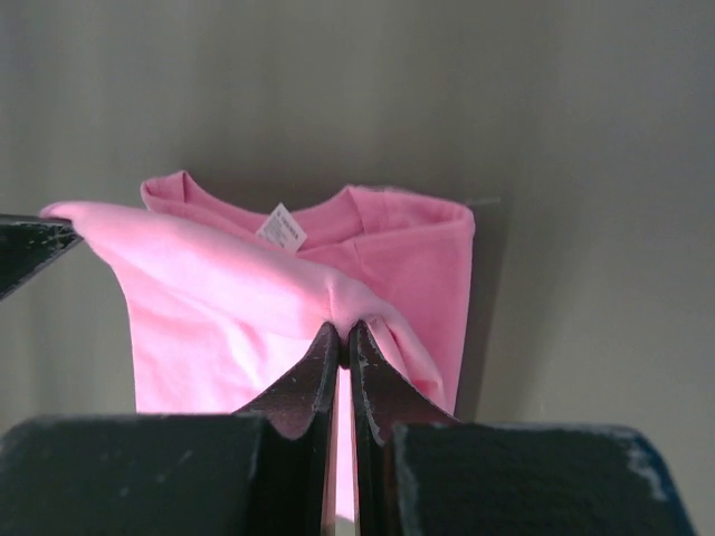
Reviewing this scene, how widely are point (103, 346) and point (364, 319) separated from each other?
36.2 cm

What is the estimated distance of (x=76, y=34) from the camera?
0.35 metres

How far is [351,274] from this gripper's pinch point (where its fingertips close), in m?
0.11

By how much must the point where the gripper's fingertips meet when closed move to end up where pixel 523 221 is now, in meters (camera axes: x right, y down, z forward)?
(0.086, -0.045, 0.069)

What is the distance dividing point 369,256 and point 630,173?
0.13 m

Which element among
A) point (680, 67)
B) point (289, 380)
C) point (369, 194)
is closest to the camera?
point (289, 380)

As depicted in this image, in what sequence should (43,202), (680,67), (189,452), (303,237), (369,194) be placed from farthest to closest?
(43,202), (303,237), (369,194), (680,67), (189,452)

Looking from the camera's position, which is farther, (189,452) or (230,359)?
(230,359)

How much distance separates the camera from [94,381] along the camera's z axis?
16.80 inches

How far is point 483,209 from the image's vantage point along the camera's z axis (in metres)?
0.23

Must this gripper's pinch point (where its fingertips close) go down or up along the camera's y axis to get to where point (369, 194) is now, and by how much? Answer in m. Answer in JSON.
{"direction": "up", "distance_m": 0.063}

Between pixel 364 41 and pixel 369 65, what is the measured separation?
0.042 ft

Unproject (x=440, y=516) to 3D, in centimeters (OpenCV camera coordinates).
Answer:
(0.6, 1.7, 2.9)

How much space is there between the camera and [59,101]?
14.86 inches

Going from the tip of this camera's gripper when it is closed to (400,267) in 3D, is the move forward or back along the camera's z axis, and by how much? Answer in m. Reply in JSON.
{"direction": "forward", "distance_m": 0.093}

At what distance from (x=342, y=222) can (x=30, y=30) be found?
0.35 m

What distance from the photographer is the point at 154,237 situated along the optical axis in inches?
7.87

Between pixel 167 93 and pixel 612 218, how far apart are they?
0.30 metres

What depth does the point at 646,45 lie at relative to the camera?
7.18 inches

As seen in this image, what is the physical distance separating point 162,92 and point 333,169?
0.16 metres

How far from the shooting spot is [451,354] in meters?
0.24

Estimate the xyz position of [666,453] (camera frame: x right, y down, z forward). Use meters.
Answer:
(0.147, 0.087, 0.205)

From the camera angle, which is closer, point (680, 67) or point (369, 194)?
point (680, 67)

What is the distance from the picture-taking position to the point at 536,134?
20.8 centimetres

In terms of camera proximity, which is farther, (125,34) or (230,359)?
(125,34)

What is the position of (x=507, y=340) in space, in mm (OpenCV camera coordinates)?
(80, 36, 232)

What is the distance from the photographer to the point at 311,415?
0.246ft
